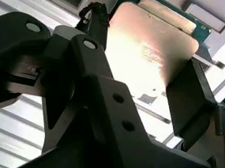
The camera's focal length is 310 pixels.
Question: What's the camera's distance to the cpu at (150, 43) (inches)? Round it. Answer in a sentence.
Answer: The distance between the lens and the cpu at (150, 43) is 6 in.

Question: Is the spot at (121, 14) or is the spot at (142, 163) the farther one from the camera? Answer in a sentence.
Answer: Of the pair the spot at (121, 14) and the spot at (142, 163), the one farther out is the spot at (121, 14).

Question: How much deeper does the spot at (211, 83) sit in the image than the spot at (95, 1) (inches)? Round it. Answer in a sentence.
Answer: The depth of the spot at (211, 83) exceeds that of the spot at (95, 1) by 3 in.

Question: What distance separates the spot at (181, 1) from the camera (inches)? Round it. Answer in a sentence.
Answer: The spot at (181, 1) has a depth from the camera of 14 in.

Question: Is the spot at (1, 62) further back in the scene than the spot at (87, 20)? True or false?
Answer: False

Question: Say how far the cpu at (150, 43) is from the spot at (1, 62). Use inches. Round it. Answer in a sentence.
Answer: The cpu at (150, 43) and the spot at (1, 62) are 3 in apart.

